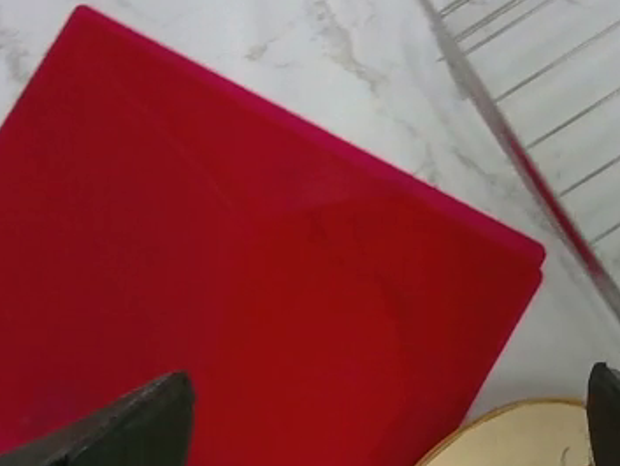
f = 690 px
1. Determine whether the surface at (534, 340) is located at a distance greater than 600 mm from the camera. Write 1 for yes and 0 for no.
0
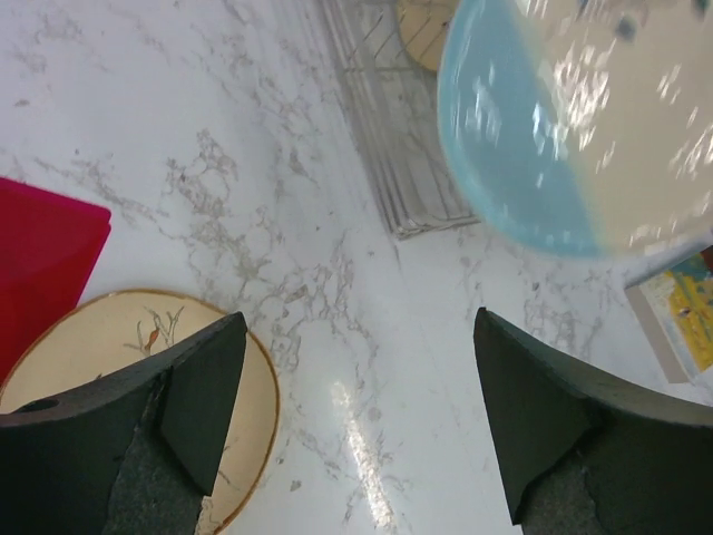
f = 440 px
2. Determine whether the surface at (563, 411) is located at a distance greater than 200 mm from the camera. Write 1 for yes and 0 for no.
0
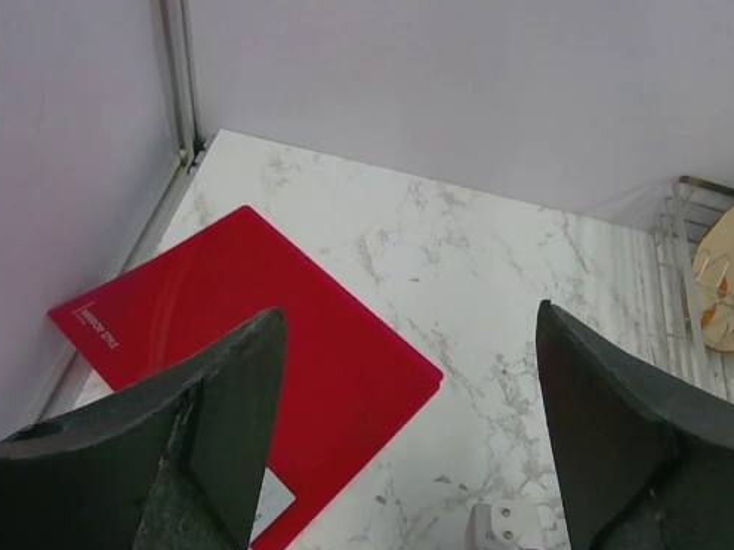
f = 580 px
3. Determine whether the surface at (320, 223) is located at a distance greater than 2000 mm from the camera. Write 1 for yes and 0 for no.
0
